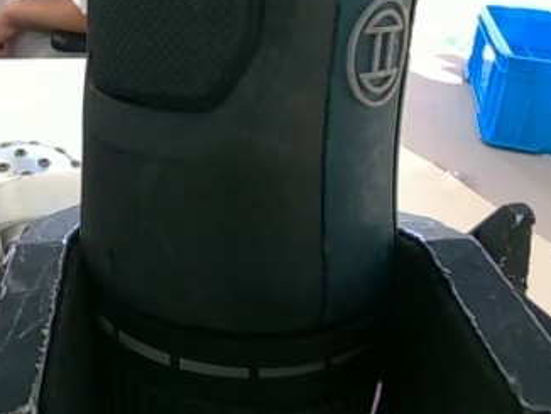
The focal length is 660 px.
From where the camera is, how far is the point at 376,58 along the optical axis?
0.216ft

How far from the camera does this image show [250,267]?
6.8cm

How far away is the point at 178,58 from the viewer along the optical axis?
0.062 metres

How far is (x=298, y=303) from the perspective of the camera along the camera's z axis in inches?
2.79

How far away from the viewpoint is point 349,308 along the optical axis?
0.075 m

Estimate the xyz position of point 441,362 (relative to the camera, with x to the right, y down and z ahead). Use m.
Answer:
(0.016, 0.015, 0.070)

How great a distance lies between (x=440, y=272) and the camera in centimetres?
7.3

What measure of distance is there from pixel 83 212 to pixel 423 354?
41mm

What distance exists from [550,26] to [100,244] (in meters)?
0.809

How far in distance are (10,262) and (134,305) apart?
1.5cm

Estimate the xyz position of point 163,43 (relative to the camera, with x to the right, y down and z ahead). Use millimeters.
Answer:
(-11, -16, 62)

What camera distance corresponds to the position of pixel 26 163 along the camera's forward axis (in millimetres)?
257

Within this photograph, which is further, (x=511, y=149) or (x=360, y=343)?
(x=511, y=149)

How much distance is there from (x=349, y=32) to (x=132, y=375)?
1.77 inches

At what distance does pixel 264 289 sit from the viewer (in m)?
0.069

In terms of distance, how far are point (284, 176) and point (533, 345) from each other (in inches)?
1.08

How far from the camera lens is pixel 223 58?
0.061m

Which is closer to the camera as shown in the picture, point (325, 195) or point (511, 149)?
point (325, 195)

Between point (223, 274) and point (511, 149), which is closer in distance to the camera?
point (223, 274)

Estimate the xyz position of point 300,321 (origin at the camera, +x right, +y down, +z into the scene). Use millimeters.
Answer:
(2, 12, 72)
